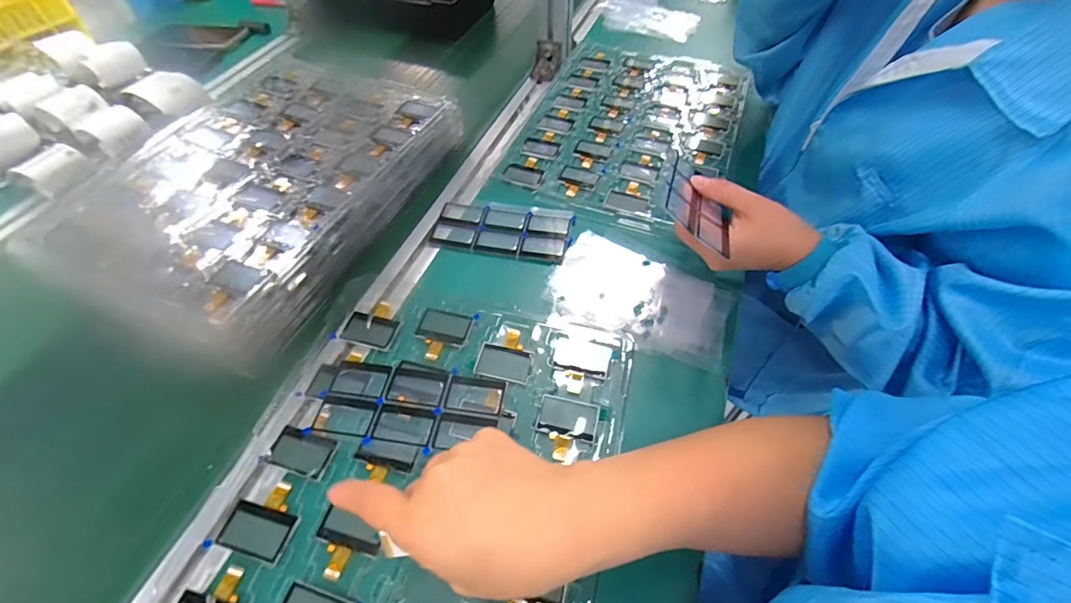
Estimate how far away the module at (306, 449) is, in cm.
34.4
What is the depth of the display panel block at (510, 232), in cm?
48.7
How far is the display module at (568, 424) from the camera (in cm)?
35.7
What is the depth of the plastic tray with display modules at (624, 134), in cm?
59.9
